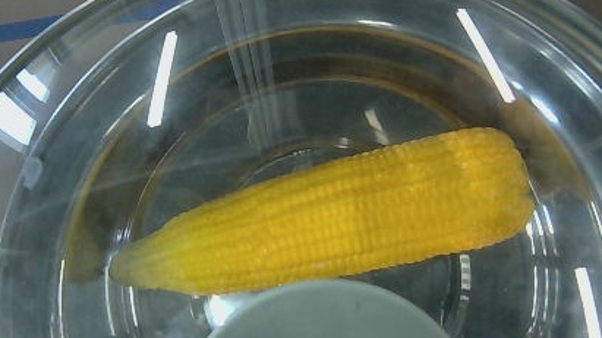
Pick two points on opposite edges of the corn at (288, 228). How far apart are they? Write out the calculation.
Physical size ≈ 16.7 cm
Edge pixels: (111, 268), (527, 176)
Size in the image = √((527 − 111)² + (268 − 176)²) = 426 px
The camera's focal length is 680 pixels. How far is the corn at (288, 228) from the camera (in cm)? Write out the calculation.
Depth = focal length × physical size ÷ size in the image = 680 × 16.7 ÷ 426 = 26.7 cm
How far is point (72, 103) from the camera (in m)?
0.222
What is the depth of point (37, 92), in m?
0.210
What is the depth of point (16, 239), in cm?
23.1
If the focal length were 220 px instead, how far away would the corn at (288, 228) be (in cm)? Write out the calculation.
Depth = focal length × physical size ÷ size in the image = 220 × 16.7 ÷ 426 = 8.6 cm
